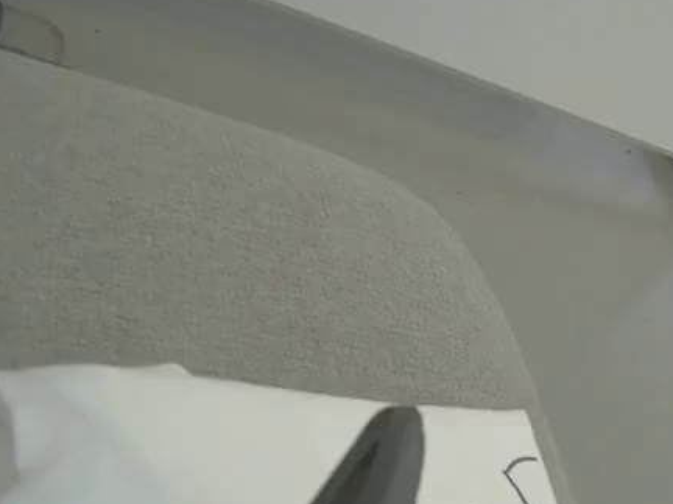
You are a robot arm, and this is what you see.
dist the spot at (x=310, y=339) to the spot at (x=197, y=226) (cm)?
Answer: 5.9
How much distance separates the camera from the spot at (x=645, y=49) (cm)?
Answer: 109.5
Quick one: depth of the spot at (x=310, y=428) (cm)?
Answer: 24.5
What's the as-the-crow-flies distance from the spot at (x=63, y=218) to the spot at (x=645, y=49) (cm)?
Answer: 101.9
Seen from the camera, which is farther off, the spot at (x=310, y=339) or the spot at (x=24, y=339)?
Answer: spot at (x=310, y=339)
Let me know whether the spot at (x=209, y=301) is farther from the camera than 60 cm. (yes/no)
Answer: No.
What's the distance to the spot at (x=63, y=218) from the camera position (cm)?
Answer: 27.7
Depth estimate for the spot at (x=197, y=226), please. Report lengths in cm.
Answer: 30.1
